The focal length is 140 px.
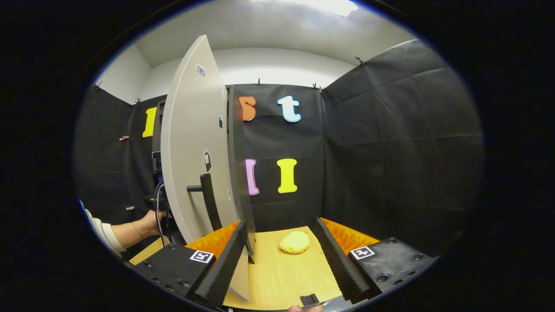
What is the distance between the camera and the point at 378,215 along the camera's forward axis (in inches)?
21.29

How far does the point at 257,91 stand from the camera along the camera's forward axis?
39.29 inches

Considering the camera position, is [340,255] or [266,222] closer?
[340,255]

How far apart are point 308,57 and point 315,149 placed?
4.101 feet

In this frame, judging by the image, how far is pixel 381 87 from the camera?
44.8cm

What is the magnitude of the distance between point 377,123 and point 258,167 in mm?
836

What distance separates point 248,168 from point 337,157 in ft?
2.114

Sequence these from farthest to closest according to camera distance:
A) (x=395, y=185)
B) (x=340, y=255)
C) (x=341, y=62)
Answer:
1. (x=341, y=62)
2. (x=395, y=185)
3. (x=340, y=255)

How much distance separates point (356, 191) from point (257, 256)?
72.1 centimetres

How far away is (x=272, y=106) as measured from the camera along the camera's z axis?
1019 mm

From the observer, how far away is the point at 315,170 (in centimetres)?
108.6

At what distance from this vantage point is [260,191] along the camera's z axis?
1012 mm

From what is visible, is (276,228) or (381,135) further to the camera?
(276,228)

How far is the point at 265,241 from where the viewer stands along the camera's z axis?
73.4 cm

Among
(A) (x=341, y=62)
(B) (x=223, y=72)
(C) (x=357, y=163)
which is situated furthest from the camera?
(A) (x=341, y=62)

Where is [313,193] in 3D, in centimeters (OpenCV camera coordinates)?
(28.8, 31.8, 108.5)

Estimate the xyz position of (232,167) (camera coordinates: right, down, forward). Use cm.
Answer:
(-15.0, 3.2, 43.9)

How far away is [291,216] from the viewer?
1.059 meters

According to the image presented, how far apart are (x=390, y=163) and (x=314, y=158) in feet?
2.088

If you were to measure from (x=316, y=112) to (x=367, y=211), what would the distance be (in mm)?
944

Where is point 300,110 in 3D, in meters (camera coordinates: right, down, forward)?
(0.181, -0.455, 1.065)

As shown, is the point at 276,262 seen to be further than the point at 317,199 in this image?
No

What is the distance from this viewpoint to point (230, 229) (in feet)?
0.378
